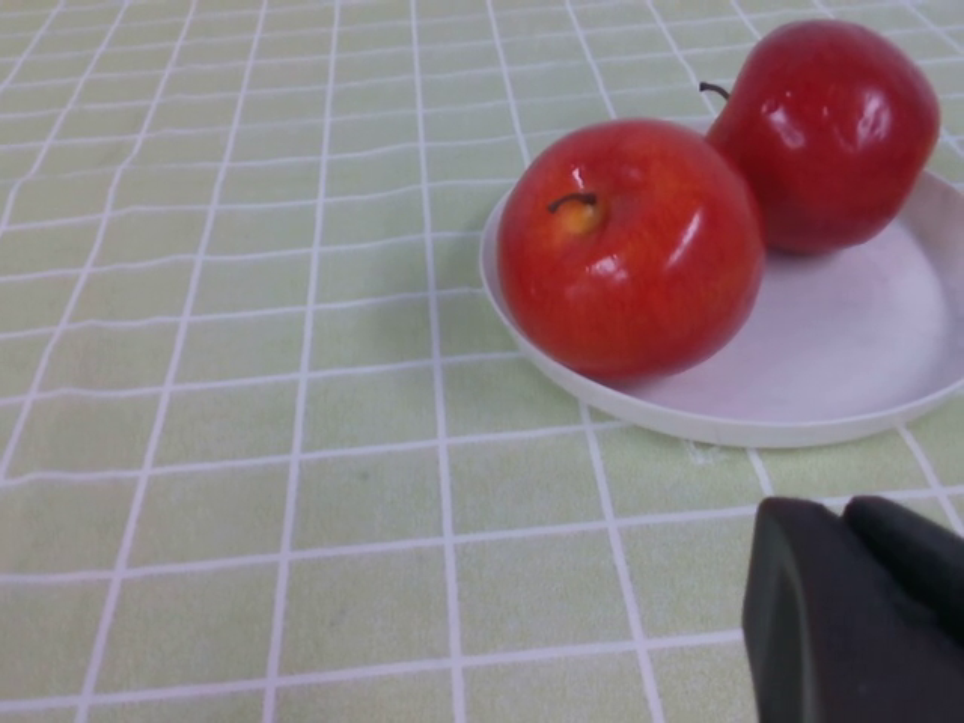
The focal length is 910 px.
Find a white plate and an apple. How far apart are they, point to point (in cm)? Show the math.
White plate: at (848, 350), depth ≈ 31.7 cm
Apple: at (630, 249), depth ≈ 26.4 cm
Offset in the image plane ≈ 8.9 cm
Depth offset = 31.7 - 26.4 = 5.3 cm
Distance = √(offset in the image plane² + depth offset²) = √(8.9² + 5.3²) = 10.4 cm
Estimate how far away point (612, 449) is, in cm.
29.3
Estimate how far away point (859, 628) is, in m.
0.080
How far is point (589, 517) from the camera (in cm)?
27.3
